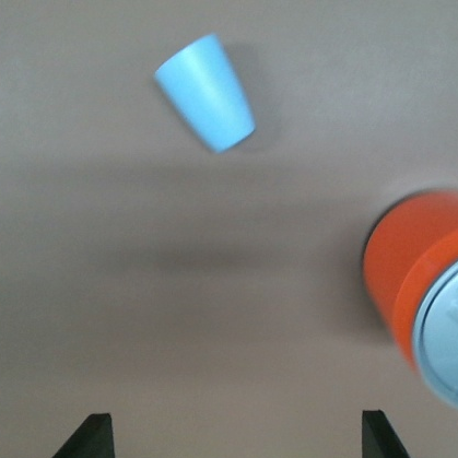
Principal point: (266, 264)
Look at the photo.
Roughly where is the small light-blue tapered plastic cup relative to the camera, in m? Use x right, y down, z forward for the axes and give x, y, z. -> -0.068, -0.186, 0.430
